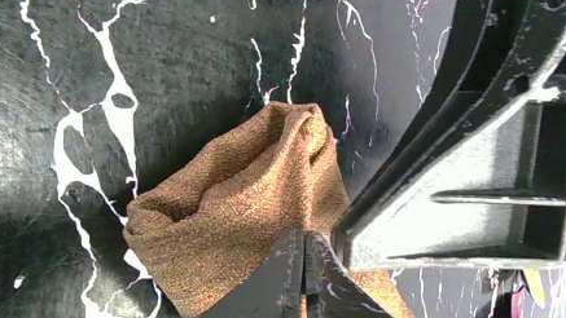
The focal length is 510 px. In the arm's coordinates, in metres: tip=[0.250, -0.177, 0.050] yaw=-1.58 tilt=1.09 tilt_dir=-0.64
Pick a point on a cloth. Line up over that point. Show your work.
Cloth: at (201, 230)
Going straight down, the gripper lands at: (216, 226)
Gap right in the picture ≈ -0.023 m
Gap up in the picture ≈ 0.004 m
Picture right, in the arm's axes = (cos(yaw), sin(yaw)) = (cos(-1.58), sin(-1.58)) = (-0.009, -1.000)
Picture up, in the arm's axes = (-sin(yaw), cos(yaw)) = (1.000, -0.009)
Move = gap right × picture right + gap up × picture up = -0.023 × (-0.009, -1.000) + 0.004 × (1.000, -0.009) = (0.004, 0.023) m
New position = tip + move = (0.250, -0.177) + (0.004, 0.023) = (0.254, -0.154) m
Length of the move = √(0.004² + 0.023²) = 0.023 m
Lined up to begin with (within 0.02 m)? 0.023 ≥ 0.02, so no
